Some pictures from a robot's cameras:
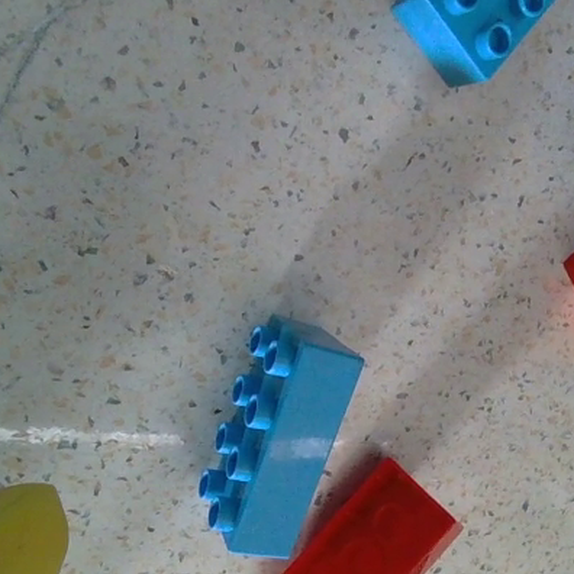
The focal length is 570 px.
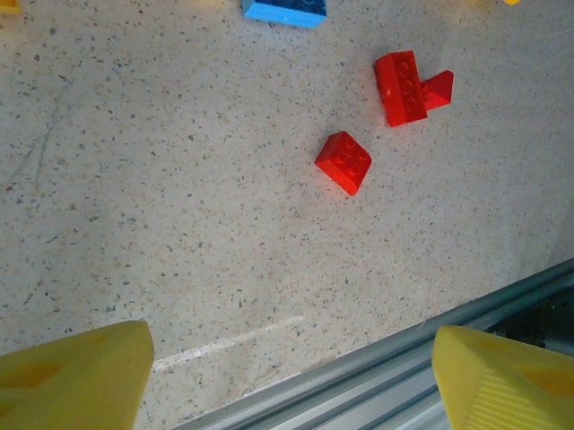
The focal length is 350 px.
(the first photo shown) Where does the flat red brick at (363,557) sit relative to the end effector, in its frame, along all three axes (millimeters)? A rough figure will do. Right by 7 mm / down by 84 mm / forward by 62 mm
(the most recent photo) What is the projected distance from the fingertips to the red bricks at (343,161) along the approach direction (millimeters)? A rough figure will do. 202 mm
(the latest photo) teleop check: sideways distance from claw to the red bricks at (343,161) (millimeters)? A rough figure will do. Right by 40 mm
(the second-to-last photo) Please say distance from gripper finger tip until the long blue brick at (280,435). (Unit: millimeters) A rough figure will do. 62 mm
